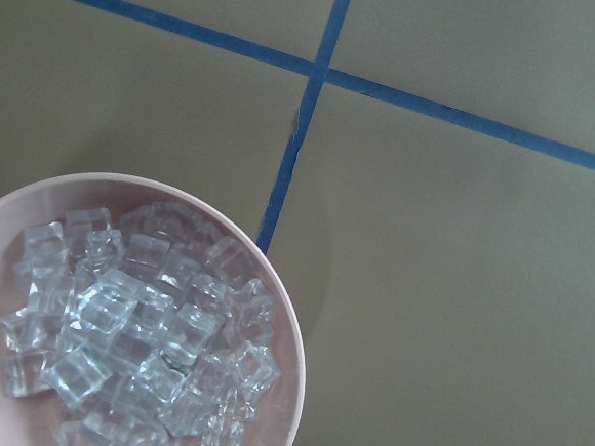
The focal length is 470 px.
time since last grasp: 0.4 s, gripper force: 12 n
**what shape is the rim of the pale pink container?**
the rim is round.

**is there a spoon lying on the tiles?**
no, there isn't one.

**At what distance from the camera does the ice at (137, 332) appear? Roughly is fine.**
Approximately 278 millimeters

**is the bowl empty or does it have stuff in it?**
it has a big pile of clear pieces in it.

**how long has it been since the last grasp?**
it's been 0.4 s since the last grasp.

